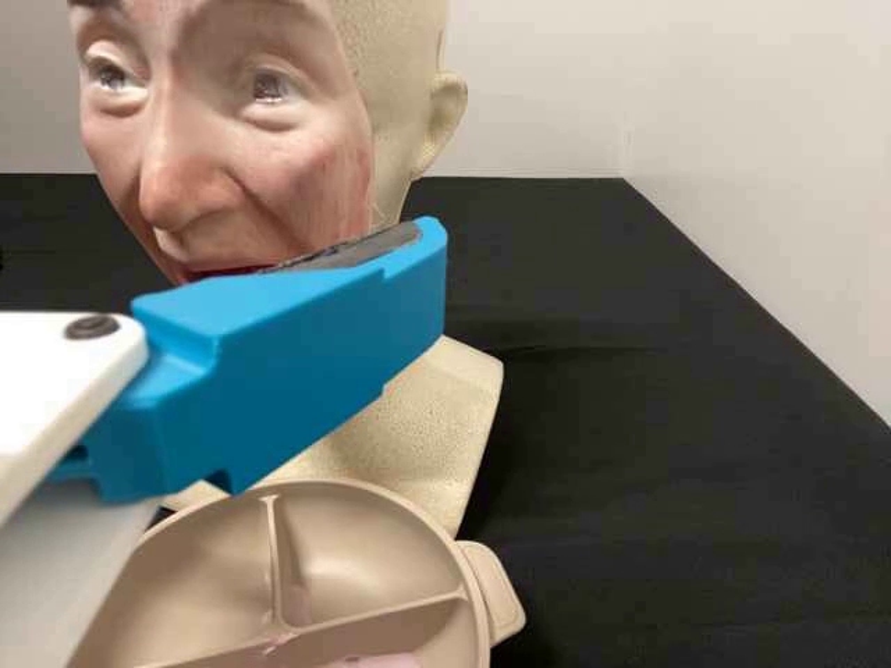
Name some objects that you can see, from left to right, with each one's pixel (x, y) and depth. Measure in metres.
mannequin head: [227, 135], 0.215 m
beige divided plate: [297, 574], 0.322 m

